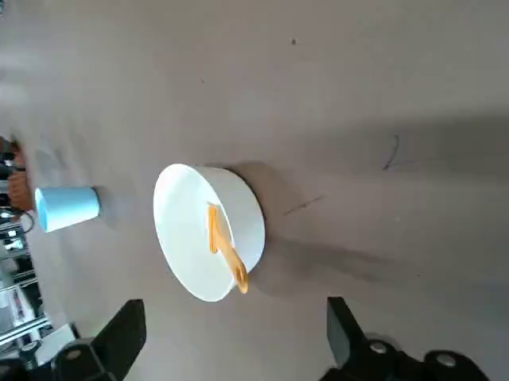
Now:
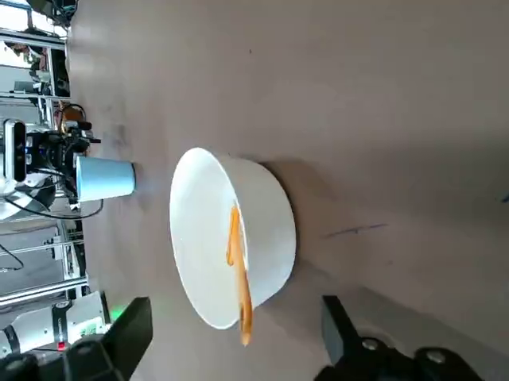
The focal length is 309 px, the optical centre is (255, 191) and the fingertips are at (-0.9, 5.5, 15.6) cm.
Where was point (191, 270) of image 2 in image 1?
[180, 263]
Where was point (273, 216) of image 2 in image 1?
[245, 206]
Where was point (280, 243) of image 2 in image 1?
[253, 225]
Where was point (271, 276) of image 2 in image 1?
[250, 253]
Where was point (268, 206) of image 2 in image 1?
[240, 199]
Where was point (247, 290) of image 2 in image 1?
[239, 258]
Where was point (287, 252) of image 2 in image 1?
[259, 232]
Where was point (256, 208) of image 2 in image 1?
[233, 202]
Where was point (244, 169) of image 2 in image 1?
[219, 174]
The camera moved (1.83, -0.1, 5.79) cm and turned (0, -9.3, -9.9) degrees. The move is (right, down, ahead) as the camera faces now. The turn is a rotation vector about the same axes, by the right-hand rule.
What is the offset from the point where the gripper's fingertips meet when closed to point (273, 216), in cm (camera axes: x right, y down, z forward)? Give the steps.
In image 1: (245, 206)
Lens distortion: small
Corrected for the turn = (245, 206) rotated by (0, 9.3, 9.9) degrees = (293, 209)
Disparity in x = 293 - 273 = 20 px
Pixels from centre = 293 - 255 = 38 px
Depth = (focal length * move right - pixels from centre * move ahead) / disparity = (309 * 1.83 - 38 * 5.79) / 20 = (565.47 - 220.02) / 20 = 345.45 / 20 = 17.3 cm
Right of the camera = (x - centre x) * depth / focal length = (273 - 255) * 17.3 / 309 = 1.0 cm
Down from the camera = (y - centre y) * depth / focal length = (216 - 191) * 17.3 / 309 = 1.4 cm
From the fingertips = (right, down, depth) - fingertips = (1.0, 1.4, 17.3) - (-0.9, 5.5, 15.6) = (1.9, -4.1, 1.7) cm
Between the fingers? no
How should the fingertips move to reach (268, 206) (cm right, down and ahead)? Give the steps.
In image 1: (240, 199)
Lens distortion: small
Corrected for the turn = (240, 199) rotated by (0, 9.3, 9.9) degrees = (289, 201)
Disparity in x = 289 - 268 = 21 px
Pixels from centre = 289 - 255 = 34 px
Depth = (focal length * move right - pixels from centre * move ahead) / disparity = (309 * 1.83 - 34 * 5.79) / 21 = (565.47 - 196.86) / 21 = 368.61 / 21 = 17.6 cm
Right of the camera = (x - centre x) * depth / focal length = (268 - 255) * 17.6 / 309 = 0.7 cm
Down from the camera = (y - centre y) * depth / focal length = (206 - 191) * 17.6 / 309 = 0.9 cm
From the fingertips = (right, down, depth) - fingertips = (0.7, 0.9, 17.6) - (-0.9, 5.5, 15.6) = (1.6, -4.6, 2.0) cm
Between the fingers? no
